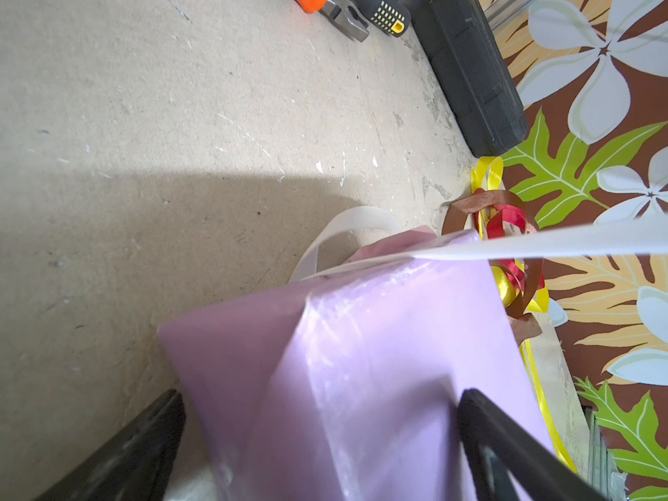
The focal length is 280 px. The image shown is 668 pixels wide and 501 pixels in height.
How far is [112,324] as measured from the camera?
98 mm

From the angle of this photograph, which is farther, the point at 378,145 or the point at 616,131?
the point at 616,131

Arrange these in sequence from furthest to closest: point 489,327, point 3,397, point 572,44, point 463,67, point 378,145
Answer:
point 572,44
point 463,67
point 378,145
point 489,327
point 3,397

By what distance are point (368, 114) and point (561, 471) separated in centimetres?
25.6

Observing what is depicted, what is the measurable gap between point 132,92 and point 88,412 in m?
0.121

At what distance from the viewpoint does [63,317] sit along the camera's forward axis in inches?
3.54

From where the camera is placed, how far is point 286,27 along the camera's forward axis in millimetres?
208

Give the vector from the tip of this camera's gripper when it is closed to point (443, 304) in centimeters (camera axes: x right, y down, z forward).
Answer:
(4.3, -3.1, 0.9)

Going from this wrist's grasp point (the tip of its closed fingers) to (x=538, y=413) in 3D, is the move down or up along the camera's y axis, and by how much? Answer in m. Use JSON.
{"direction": "down", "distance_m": 0.027}

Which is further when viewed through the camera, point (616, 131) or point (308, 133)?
point (616, 131)

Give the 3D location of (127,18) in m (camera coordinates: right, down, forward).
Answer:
(-0.098, -0.103, 0.128)

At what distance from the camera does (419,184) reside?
29.5 cm

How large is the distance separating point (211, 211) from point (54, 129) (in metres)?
0.061

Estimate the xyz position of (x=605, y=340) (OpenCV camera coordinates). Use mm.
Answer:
(502, 156, 539)

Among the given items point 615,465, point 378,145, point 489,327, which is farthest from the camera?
point 615,465

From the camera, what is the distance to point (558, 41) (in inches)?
20.06

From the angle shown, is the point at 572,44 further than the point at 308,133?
Yes

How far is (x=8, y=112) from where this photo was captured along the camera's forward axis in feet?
0.303

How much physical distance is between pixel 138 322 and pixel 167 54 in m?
0.124

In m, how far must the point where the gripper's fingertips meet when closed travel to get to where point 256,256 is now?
0.077

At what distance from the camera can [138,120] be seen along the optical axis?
12.1 centimetres

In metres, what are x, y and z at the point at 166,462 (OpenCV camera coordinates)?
(-0.051, 0.061, 0.085)

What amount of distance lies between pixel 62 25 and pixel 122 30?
0.023m

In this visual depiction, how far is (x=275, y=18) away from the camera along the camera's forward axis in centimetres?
20.3

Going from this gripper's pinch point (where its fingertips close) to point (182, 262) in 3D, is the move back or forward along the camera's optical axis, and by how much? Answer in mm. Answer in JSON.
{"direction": "forward", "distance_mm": 24}

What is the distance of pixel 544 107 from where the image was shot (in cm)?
53.8

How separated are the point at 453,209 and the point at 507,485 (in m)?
0.268
